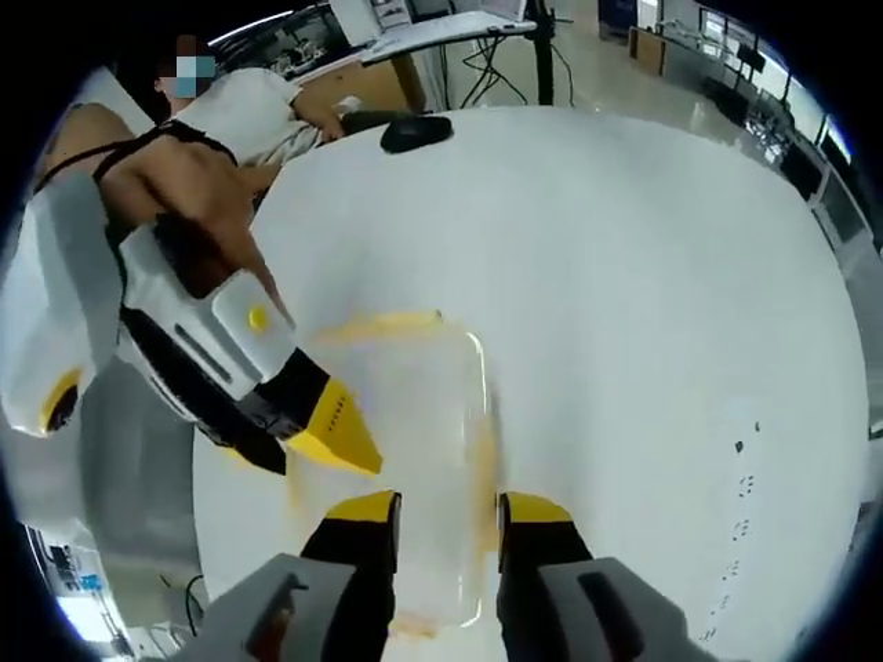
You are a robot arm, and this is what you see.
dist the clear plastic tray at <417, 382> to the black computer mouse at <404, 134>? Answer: 32.7cm
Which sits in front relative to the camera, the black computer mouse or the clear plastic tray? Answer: The clear plastic tray
